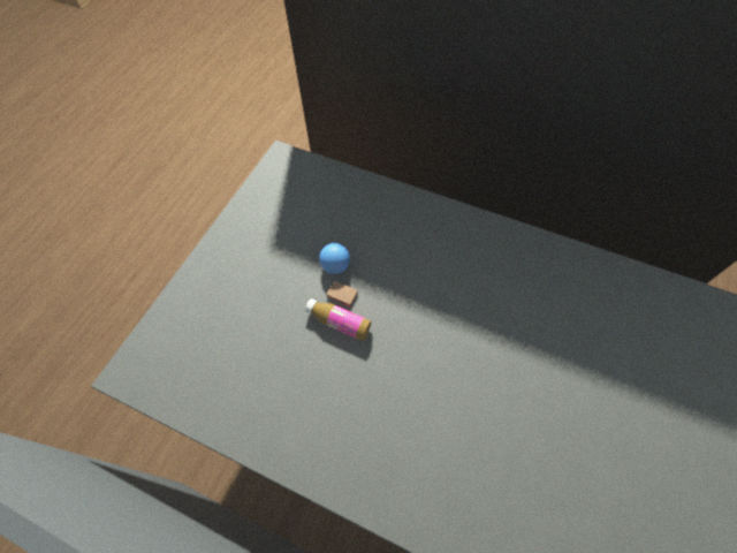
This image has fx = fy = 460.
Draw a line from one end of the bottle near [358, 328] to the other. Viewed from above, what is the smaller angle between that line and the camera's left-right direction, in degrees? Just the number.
25

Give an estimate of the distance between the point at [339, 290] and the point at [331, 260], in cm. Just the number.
6.8

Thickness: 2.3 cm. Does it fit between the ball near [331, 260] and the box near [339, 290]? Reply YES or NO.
NO

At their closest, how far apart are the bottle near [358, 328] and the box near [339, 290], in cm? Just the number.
2.2

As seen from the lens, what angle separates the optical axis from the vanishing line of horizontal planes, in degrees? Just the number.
61

